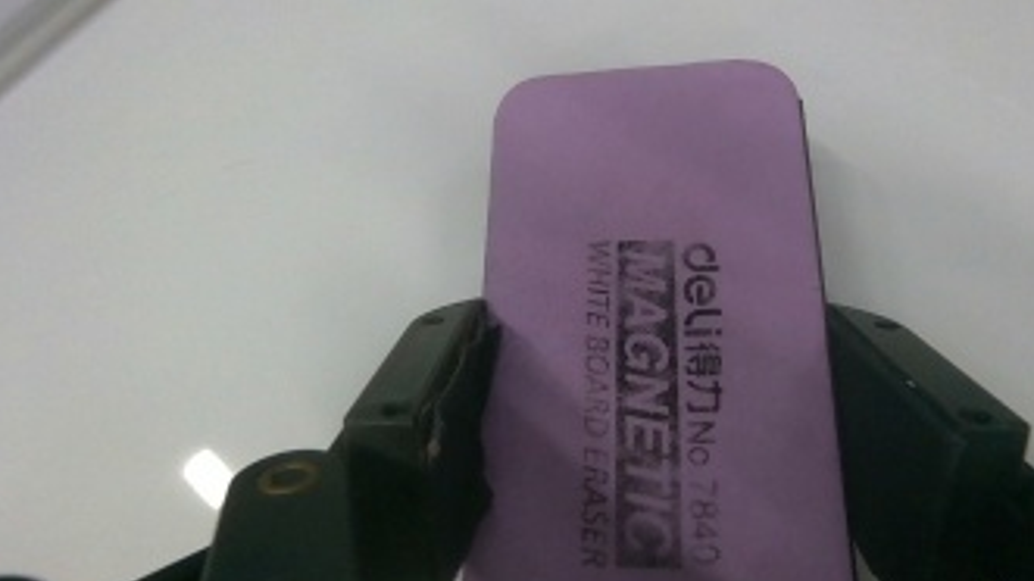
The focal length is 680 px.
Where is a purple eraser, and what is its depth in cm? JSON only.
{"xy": [660, 579], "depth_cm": 7.7}
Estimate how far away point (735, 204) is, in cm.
9.0
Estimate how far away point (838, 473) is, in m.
0.079
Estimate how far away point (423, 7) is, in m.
0.163
